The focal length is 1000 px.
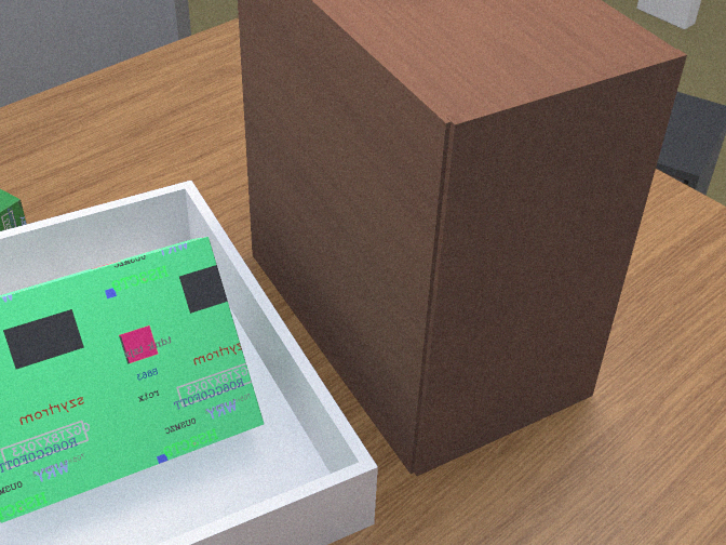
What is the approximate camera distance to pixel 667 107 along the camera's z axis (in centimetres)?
70.2

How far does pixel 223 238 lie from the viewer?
946 mm

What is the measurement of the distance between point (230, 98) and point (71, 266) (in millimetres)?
367

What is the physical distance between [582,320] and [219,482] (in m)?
0.329

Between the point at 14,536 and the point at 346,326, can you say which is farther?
the point at 346,326

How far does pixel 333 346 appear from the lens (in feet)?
2.987

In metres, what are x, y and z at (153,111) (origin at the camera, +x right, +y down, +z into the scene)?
(-0.260, -0.199, 1.239)

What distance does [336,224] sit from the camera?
81.2 centimetres

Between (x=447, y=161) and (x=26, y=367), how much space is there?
0.363 meters

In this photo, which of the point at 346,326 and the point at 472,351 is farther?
the point at 346,326

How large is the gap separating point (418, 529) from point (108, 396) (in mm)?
268

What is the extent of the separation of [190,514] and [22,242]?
0.326m

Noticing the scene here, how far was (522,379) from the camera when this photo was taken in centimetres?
82.9

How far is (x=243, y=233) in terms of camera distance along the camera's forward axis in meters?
1.070

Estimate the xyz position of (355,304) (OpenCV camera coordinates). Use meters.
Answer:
(-0.006, 0.027, 0.829)

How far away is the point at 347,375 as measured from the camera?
0.902m

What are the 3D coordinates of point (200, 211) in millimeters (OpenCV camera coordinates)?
(-159, -60, 976)

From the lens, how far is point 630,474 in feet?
2.779

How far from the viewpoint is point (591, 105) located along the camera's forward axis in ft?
2.160

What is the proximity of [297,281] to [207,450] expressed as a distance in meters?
0.184
